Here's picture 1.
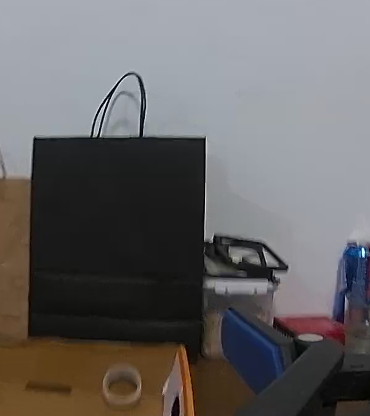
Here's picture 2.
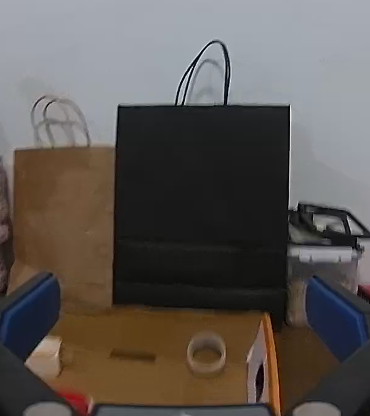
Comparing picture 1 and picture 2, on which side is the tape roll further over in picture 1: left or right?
left
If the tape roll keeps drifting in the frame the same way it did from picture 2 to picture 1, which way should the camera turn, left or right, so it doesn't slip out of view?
left
